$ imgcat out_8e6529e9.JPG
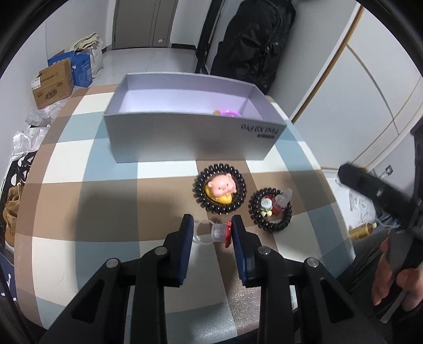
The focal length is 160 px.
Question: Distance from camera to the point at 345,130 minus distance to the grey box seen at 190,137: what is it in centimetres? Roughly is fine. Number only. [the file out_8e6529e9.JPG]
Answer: 35

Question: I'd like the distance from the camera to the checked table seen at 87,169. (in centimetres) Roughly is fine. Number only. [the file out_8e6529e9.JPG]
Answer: 14

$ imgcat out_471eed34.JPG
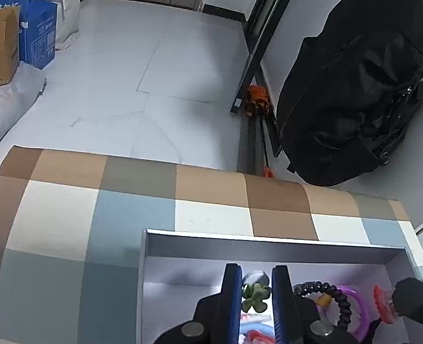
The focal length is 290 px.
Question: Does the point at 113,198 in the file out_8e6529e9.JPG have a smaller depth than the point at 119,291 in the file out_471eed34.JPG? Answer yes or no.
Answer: Yes.

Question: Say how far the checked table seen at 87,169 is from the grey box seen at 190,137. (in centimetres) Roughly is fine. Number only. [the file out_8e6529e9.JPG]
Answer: 12

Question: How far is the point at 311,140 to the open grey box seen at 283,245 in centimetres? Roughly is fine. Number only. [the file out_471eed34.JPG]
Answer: 36

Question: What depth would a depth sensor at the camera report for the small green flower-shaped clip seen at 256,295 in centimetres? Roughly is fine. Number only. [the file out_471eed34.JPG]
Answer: 11

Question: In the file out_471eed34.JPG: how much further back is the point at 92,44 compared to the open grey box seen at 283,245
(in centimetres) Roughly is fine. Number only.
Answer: 112

